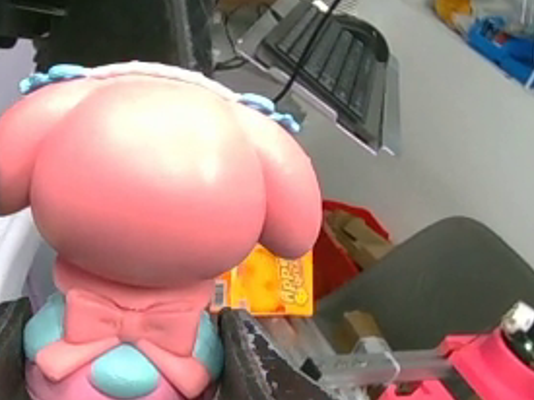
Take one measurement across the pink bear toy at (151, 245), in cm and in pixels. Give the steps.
True size ≈ 4.7 cm
Endpoints: (56, 252), (315, 235)
Size in pixels = √((315 − 56)² + (252 − 235)²) = 260 px
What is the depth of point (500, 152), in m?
2.357
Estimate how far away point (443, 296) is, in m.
1.549
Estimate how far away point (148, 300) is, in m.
0.129
